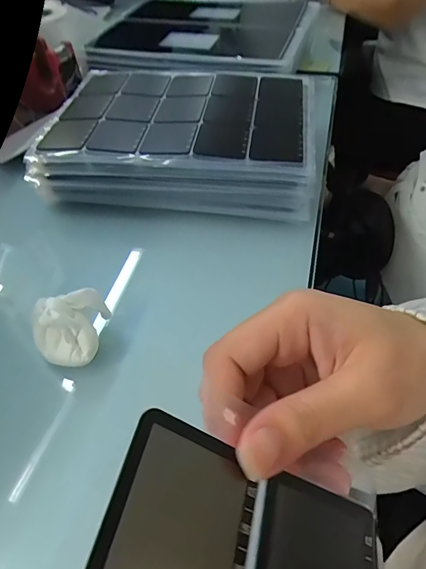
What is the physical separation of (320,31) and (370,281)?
48.3 centimetres

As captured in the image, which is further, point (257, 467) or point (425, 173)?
point (425, 173)

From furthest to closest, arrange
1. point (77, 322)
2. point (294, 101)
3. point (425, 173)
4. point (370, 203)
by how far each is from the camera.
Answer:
point (425, 173) → point (370, 203) → point (294, 101) → point (77, 322)

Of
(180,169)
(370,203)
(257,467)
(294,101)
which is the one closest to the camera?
(257,467)

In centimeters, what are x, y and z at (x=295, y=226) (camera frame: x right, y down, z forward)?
(8.0, -5.6, 39.9)

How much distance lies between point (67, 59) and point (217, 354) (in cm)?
54.6

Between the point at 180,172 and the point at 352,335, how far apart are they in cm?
26.7

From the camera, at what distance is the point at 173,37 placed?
62.6cm

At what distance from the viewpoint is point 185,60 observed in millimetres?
569

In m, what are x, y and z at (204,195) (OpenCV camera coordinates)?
(-0.008, -0.085, 0.394)

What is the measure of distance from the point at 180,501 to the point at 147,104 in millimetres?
431

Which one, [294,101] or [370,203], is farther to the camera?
[370,203]

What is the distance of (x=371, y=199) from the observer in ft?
2.454

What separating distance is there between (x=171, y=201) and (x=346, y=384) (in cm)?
29.2

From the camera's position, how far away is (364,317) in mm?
170

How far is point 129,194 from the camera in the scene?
1.346 ft

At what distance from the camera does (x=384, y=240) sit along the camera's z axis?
0.752m

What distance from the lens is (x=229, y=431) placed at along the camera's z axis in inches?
6.06

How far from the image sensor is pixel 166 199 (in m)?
0.404

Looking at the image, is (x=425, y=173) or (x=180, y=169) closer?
(x=180, y=169)

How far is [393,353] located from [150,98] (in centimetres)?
41.5

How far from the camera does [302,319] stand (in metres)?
0.169

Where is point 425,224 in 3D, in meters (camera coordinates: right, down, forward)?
(0.377, -0.106, 0.732)
